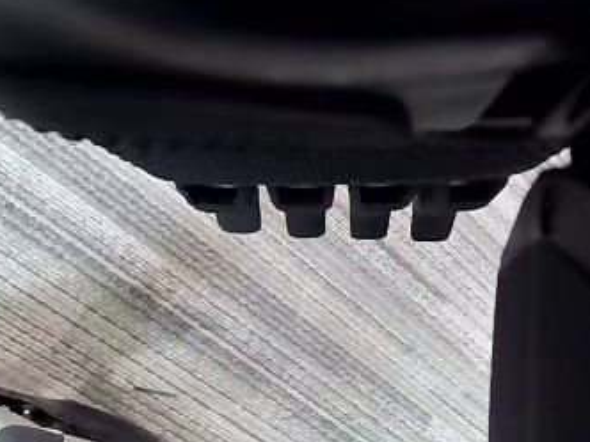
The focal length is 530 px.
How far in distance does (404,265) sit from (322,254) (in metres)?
0.09

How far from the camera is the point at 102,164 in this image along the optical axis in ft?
1.46

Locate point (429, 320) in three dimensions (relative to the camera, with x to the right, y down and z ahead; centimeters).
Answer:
(14.0, 10.4, 53.4)

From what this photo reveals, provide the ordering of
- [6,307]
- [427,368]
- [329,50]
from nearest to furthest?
1. [329,50]
2. [6,307]
3. [427,368]

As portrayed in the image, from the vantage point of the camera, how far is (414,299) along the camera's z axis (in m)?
0.53

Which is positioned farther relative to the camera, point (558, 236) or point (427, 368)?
point (427, 368)

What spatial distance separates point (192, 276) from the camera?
0.45 metres

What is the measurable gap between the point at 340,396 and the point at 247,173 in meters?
0.44

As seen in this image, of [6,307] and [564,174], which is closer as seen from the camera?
[564,174]

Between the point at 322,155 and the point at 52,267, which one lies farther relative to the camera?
the point at 52,267

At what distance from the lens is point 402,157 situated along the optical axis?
0.207 feet

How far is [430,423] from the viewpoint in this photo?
511mm

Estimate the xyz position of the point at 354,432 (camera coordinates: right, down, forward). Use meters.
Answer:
(0.056, 0.201, 0.477)

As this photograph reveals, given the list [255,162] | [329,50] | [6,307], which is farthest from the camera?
[6,307]

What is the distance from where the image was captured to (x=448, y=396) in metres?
0.53

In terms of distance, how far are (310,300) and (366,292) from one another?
0.205ft

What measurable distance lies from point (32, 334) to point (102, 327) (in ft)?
0.15

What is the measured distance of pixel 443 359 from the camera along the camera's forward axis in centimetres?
53.2

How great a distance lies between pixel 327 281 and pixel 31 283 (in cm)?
24.3

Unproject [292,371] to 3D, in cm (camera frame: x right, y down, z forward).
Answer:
(-0.3, 13.7, 46.5)

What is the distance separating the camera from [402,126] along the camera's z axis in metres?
0.06

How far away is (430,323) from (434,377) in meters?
0.06

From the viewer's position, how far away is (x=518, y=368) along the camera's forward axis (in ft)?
0.23
